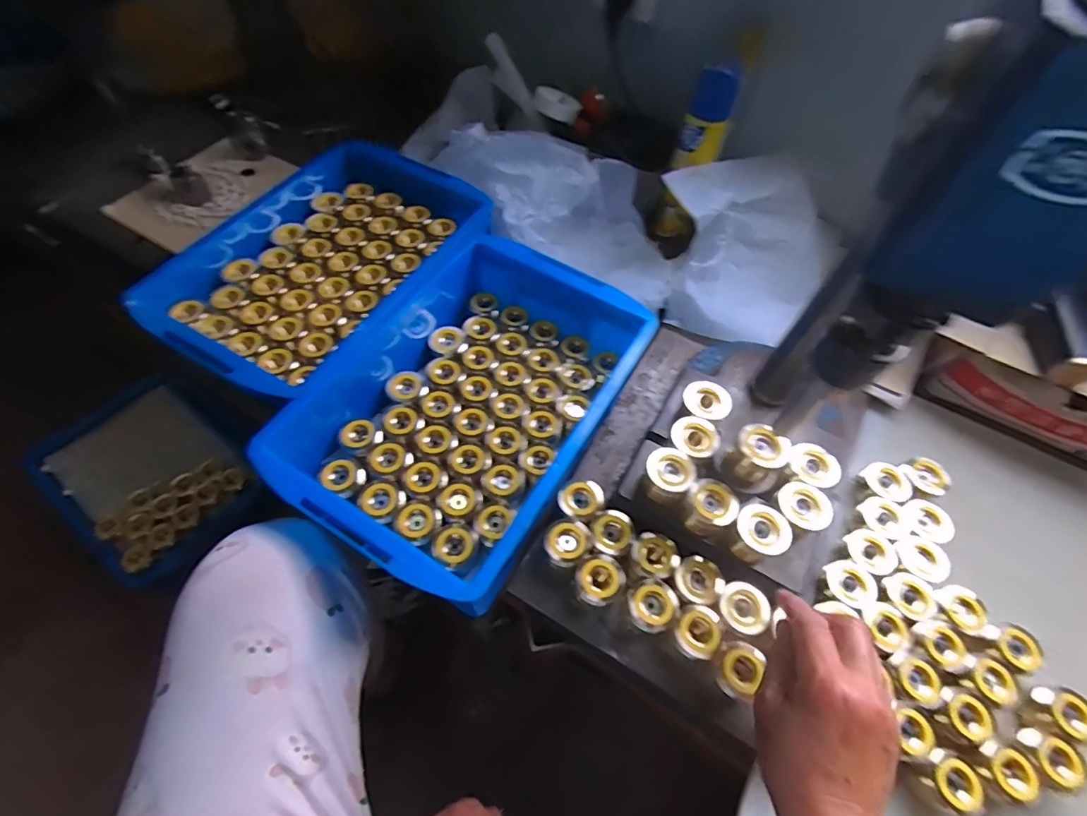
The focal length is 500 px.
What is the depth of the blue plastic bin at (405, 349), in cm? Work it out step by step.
Edge pixels: (532, 250), (353, 549)
Real size ≈ 35.8 cm
Size in the image = √((532 − 353)² + (549 − 250)²) = 348 px
Depth = focal length × real size / size in the image = 500 × 35.8 / 348 = 51.4 cm
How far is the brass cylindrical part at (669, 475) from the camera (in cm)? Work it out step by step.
Edge pixels: (669, 447), (669, 504)
Real size ≈ 5.0 cm
Size in the image = 504 − 447 = 57 px
Depth = focal length × real size / size in the image = 500 × 5.0 / 57 = 43.9 cm
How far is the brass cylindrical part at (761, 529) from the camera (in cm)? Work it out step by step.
Edge pixels: (733, 538), (793, 538)
Real size ≈ 5.1 cm
Size in the image = 793 − 733 = 60 px
Depth = focal length × real size / size in the image = 500 × 5.1 / 60 = 42.5 cm
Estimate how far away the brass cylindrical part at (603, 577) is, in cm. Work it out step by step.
Edge pixels: (574, 580), (625, 580)
Real size ≈ 4.6 cm
Size in the image = 625 − 574 = 51 px
Depth = focal length × real size / size in the image = 500 × 4.6 / 51 = 45.1 cm
